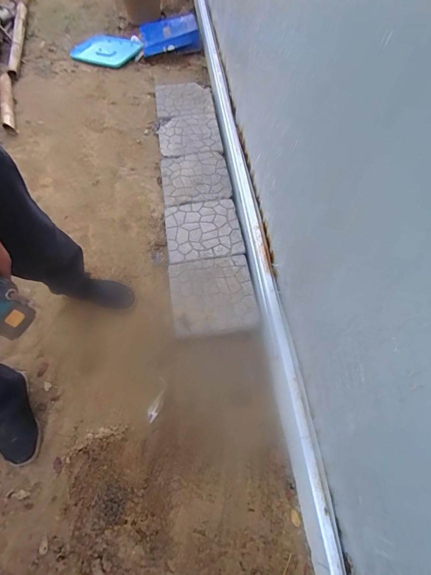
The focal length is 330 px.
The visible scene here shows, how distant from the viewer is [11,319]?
650 mm

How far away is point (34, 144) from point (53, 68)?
871 millimetres

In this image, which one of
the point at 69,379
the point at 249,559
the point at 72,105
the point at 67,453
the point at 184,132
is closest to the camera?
the point at 249,559

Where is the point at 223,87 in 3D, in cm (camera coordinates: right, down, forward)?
(4.0, -103.9, 173.4)

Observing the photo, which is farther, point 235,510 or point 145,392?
point 145,392

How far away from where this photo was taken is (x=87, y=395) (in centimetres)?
104.7

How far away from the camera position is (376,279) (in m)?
1.213

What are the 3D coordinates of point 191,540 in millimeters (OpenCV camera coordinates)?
(-65, 679, 854)

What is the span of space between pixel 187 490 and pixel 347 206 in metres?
1.055

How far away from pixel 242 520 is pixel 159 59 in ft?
8.610

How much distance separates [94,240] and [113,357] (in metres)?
0.549

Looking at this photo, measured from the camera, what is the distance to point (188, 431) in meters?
0.987

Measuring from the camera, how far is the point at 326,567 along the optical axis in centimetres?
73.8

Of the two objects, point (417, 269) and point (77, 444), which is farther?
point (417, 269)

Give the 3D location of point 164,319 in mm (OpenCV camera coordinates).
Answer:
(-184, 119, 1176)

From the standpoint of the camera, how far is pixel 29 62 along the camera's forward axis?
87.15 inches

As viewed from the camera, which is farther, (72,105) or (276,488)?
(72,105)

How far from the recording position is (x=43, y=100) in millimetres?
1939

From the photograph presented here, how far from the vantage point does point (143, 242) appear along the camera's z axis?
4.539 ft

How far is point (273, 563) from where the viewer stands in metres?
0.816

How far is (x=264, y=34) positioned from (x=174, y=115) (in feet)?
2.062

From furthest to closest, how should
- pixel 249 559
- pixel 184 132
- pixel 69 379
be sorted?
pixel 184 132, pixel 69 379, pixel 249 559

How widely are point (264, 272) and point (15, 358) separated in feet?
2.950
